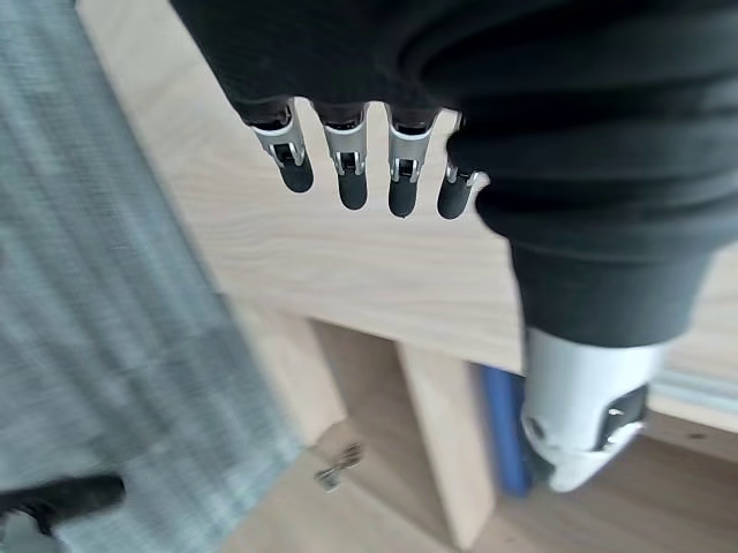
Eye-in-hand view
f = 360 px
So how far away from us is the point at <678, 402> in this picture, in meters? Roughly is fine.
0.22m
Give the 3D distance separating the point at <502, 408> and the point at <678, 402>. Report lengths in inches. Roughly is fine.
12in
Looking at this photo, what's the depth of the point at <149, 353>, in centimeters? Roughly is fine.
61cm
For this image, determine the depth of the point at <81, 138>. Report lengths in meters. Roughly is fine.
0.51m
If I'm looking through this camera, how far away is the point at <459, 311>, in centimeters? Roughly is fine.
33cm
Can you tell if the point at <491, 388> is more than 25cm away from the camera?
yes
